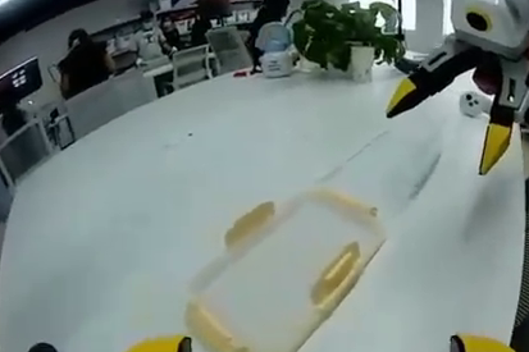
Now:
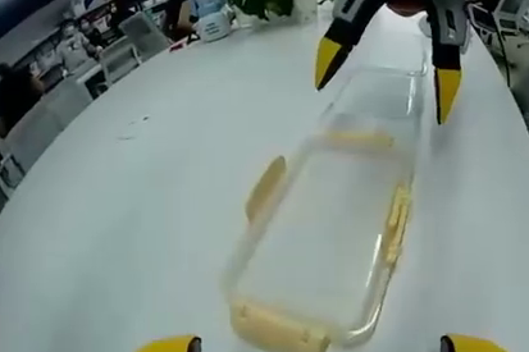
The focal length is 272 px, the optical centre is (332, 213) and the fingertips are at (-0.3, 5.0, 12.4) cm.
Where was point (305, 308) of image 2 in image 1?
[243, 324]
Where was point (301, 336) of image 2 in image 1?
[228, 342]
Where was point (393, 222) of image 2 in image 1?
[331, 278]
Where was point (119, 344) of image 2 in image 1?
[94, 319]
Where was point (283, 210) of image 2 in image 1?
[261, 245]
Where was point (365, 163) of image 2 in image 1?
[345, 224]
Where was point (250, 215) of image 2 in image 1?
[228, 243]
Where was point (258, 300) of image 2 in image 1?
[207, 306]
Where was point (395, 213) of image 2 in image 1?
[336, 271]
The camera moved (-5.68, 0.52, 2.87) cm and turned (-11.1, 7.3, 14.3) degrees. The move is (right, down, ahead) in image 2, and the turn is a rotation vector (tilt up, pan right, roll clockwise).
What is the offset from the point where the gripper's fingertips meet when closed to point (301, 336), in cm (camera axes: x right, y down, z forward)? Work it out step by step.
Same point in image 1: (228, 342)
Lens distortion: too large to triangulate
Depth ≈ 14.5 cm
Right of the camera ≈ -1.8 cm
Down from the camera ≈ 7.1 cm
From the fingertips = (right, down, depth) - fingertips = (-1.8, 7.1, 14.5) - (-0.3, 5.0, 12.4) = (-1.5, 2.1, 2.1) cm
If I closed now, would that point be between the fingertips? no
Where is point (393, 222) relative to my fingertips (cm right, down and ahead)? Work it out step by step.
Same point in image 1: (331, 278)
Lens distortion: small
With the camera's turn undone = (331, 278) rotated by (11.1, -7.3, -14.3) degrees = (306, 227)
Parallax in x = 306 - 393 = -87 px
Pixels from centre = 306 - 332 = -26 px
Depth = (focal length × move right - pixels from centre × move ahead) / parallax = (272 × (-5.68) - (-26) × 2.87) / (-87) = (-1544.96 - (-74.62)) / (-87) = -1470.34 / (-87) = 16.9 cm
Right of the camera = (x - centre x) × depth / focal length = (393 - 332) × 16.9 / 272 = 3.8 cm
Down from the camera = (y - centre y) × depth / focal length = (222 - 213) × 16.9 / 272 = 0.6 cm
From the fingertips = (right, down, depth) - fingertips = (3.8, 0.6, 16.9) - (-0.3, 5.0, 12.4) = (4.1, -4.4, 4.5) cm
If I closed now, would that point be between the fingertips? no
